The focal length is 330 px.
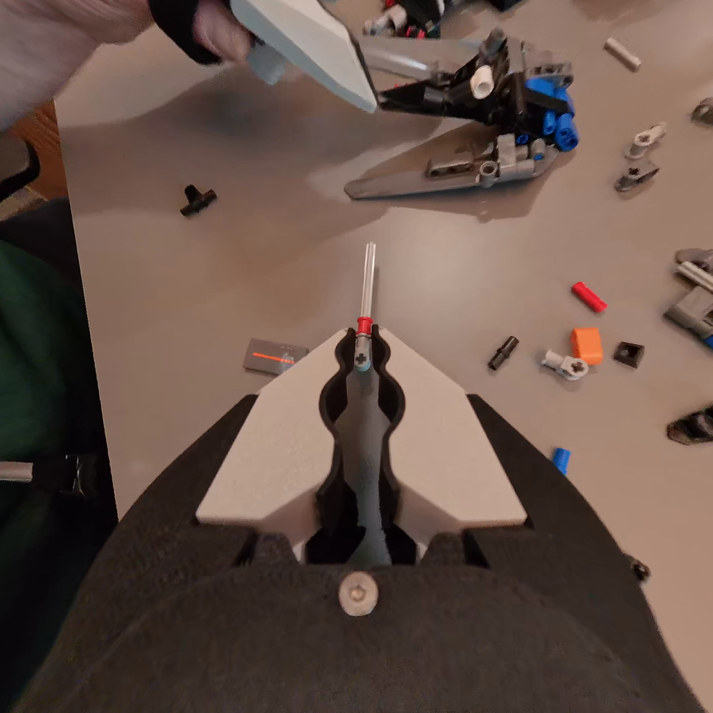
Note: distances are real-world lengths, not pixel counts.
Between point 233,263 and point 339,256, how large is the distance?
6.4 cm

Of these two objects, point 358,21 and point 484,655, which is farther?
point 358,21

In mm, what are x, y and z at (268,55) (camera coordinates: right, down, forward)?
(-41, -141, 160)

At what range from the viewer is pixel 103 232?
0.229 m

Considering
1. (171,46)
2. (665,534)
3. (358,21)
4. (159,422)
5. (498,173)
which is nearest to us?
(665,534)

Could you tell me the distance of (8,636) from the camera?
0.162m

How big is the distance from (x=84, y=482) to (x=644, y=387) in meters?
0.266

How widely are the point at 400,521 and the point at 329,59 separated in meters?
0.172

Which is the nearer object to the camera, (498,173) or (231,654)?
(231,654)

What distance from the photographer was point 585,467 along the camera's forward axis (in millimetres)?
127

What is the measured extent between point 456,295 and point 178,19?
174mm

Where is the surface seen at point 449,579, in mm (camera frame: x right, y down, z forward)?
(14, 34, 50)

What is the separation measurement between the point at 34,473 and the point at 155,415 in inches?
2.17

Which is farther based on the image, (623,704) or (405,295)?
(405,295)

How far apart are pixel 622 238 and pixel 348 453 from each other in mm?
156

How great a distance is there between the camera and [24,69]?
0.212 metres

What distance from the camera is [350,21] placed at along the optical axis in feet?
0.754

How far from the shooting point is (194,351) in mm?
186

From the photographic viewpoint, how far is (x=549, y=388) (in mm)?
138

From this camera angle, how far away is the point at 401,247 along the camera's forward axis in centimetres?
17.4

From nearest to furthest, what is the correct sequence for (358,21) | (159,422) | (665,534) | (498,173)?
(665,534), (498,173), (159,422), (358,21)

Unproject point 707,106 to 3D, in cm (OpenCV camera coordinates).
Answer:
(15.7, -11.2, 14.9)

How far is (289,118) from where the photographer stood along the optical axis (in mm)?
218
